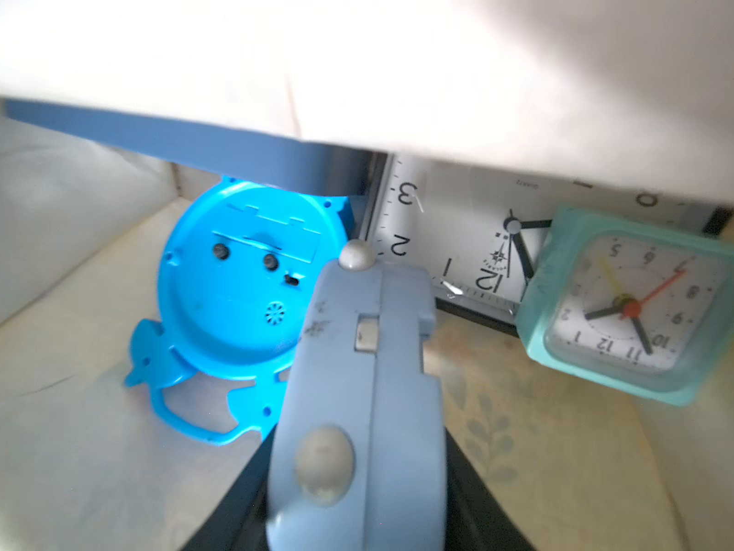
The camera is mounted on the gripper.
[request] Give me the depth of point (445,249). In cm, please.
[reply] It's about 17.2 cm away.
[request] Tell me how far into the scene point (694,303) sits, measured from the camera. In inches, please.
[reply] It's roughly 4.8 in from the lens.
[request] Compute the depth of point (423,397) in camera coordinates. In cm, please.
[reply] Close to 7.2 cm.
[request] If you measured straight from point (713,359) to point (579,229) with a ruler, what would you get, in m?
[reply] They're about 0.067 m apart.
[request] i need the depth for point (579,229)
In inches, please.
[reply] It's roughly 5.0 in from the lens.
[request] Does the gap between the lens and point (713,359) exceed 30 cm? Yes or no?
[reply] No.
